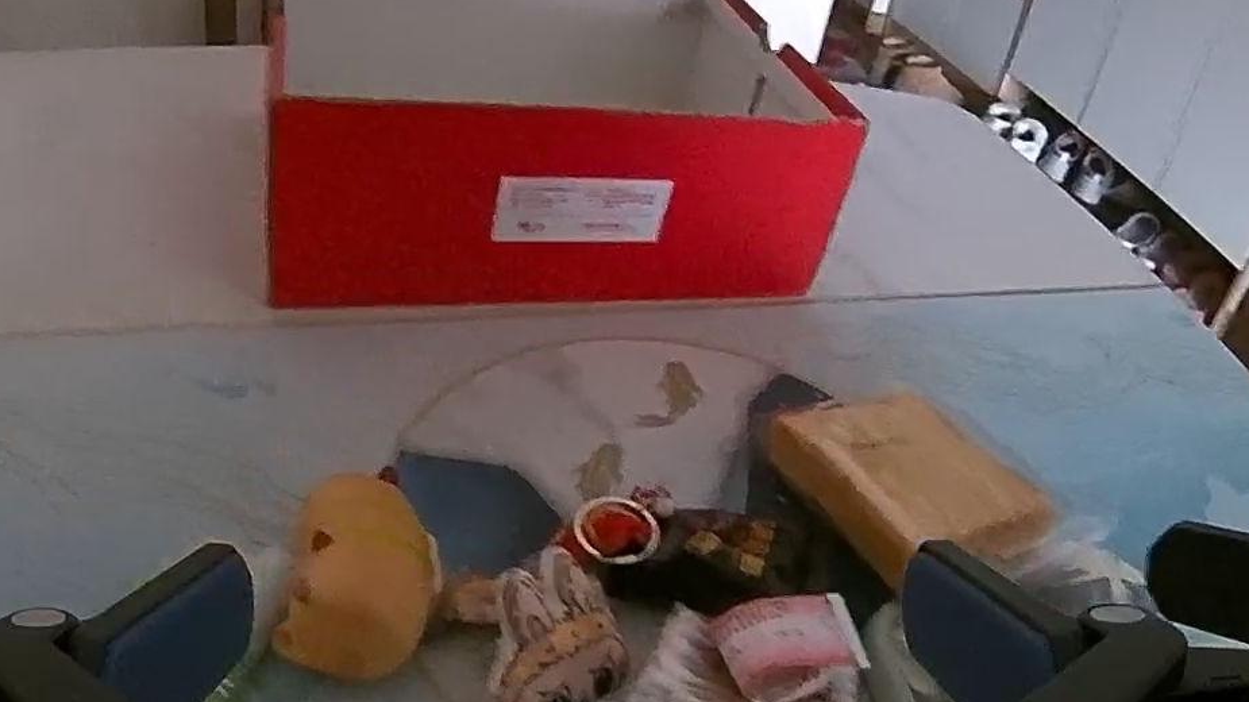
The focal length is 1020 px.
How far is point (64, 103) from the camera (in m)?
0.567
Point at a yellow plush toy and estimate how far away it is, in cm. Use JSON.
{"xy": [361, 547], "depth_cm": 29.8}
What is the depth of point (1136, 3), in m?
2.195
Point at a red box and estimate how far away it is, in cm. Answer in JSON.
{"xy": [481, 127], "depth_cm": 41.4}
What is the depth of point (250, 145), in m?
0.564
